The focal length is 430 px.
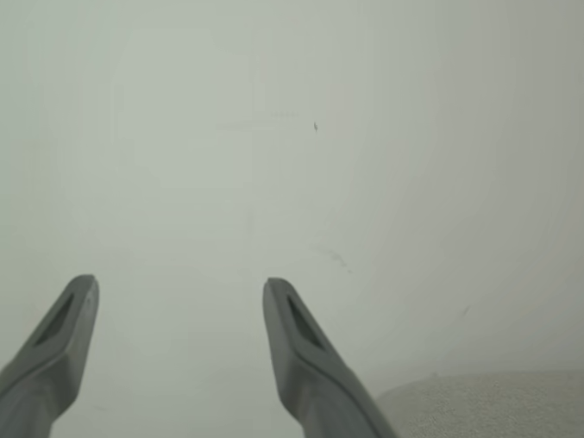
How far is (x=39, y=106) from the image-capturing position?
48.9 cm

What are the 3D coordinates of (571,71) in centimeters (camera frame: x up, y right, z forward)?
(15.6, 29.2, 53.8)

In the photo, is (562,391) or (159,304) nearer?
(562,391)

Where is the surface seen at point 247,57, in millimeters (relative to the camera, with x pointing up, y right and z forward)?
(187, -55, 504)

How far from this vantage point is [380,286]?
0.579m

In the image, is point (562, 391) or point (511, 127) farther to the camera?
point (511, 127)

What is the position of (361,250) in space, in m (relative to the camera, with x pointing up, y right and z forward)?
(-0.041, 0.082, 0.566)

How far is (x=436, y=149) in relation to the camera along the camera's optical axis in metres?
0.546

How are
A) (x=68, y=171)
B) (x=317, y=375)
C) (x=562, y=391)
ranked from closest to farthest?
(x=317, y=375)
(x=562, y=391)
(x=68, y=171)

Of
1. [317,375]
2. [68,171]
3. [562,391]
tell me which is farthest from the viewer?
[68,171]

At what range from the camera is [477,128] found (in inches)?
21.46

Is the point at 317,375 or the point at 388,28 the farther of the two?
the point at 388,28

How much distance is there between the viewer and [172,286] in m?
0.555

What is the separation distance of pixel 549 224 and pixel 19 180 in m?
0.672

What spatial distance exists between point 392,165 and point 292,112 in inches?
5.34

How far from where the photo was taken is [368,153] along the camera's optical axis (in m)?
0.541

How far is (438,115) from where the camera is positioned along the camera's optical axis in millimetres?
538

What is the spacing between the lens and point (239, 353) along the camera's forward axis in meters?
0.585

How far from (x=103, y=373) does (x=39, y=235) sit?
0.763 ft

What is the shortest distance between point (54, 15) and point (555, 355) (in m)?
0.770

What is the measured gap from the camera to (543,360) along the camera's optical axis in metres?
0.621

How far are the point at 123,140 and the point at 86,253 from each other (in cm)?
16.4

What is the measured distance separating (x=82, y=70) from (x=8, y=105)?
4.44 inches
